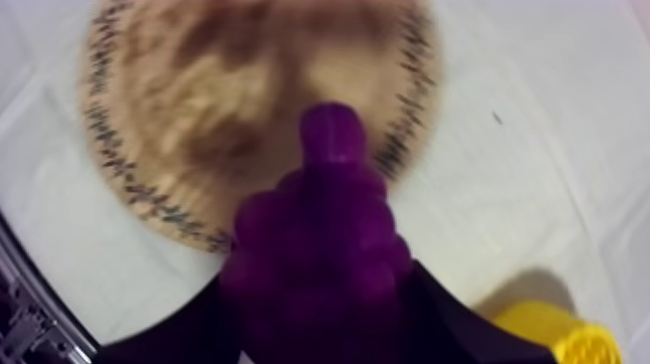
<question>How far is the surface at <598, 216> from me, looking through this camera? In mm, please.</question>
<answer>approximately 342 millimeters</answer>
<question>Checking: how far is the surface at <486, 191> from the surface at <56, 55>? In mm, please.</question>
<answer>approximately 414 millimeters</answer>
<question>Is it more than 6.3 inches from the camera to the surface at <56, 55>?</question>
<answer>yes</answer>
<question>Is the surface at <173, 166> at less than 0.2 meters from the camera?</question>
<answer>no</answer>
